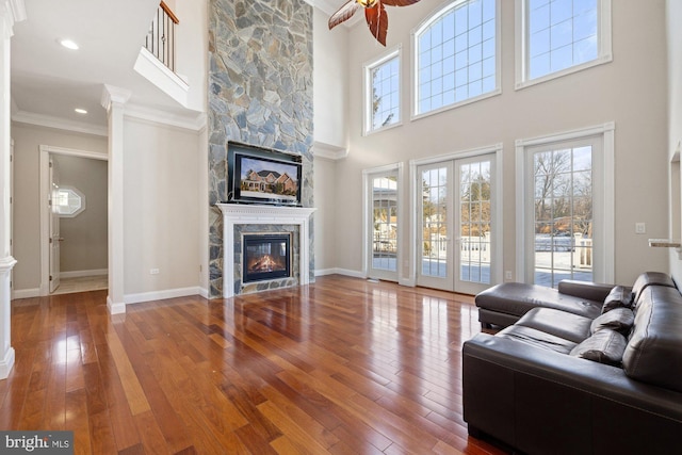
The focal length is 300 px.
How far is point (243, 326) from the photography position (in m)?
3.61

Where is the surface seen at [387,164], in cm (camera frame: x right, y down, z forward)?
(97, -132, 639)

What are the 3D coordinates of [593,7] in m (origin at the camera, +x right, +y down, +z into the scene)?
(3.32, -2.89, 4.01)

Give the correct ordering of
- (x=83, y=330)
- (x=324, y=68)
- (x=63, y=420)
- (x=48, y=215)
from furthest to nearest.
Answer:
(x=324, y=68)
(x=48, y=215)
(x=83, y=330)
(x=63, y=420)

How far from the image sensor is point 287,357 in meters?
2.75

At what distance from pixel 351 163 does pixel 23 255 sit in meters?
6.13

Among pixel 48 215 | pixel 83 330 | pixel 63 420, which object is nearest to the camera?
pixel 63 420

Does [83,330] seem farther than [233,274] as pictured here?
No

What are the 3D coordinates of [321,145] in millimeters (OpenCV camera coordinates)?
(-449, -1870, 6938)

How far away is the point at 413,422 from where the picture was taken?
1.84 m

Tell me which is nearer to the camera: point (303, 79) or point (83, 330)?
point (83, 330)

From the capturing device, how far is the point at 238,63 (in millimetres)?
5270

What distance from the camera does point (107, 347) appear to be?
299 centimetres

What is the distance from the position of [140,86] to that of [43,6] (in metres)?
1.56

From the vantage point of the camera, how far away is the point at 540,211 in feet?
14.5

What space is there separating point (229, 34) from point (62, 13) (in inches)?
116

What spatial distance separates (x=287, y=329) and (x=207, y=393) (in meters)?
1.37

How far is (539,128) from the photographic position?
4383mm

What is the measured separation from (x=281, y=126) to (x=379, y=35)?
124 inches

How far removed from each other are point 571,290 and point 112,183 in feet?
19.4

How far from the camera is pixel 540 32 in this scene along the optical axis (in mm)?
4457

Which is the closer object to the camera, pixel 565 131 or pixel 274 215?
pixel 565 131

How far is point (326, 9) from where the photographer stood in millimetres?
6758
